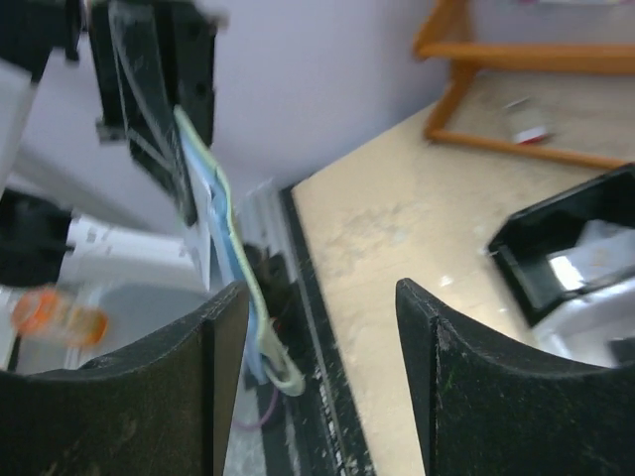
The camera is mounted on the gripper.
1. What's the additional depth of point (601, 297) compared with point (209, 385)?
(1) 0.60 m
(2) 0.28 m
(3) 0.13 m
(2) 0.28 m
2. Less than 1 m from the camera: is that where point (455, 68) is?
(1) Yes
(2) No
(1) Yes
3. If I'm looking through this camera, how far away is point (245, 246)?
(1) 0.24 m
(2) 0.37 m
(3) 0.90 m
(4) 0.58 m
(4) 0.58 m
